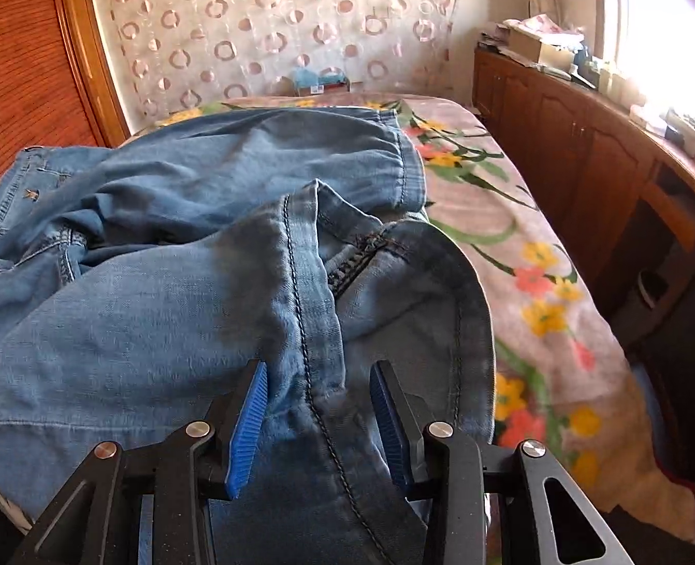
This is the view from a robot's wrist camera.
viewer distance to pixel (x=279, y=47) (feet) = 5.1
pixel (x=437, y=57) distance from viewpoint (feet) = 5.1
deeper of pixel (x=512, y=119) and pixel (x=488, y=463) = pixel (x=512, y=119)
pixel (x=85, y=384) depth value (feet) = 0.3
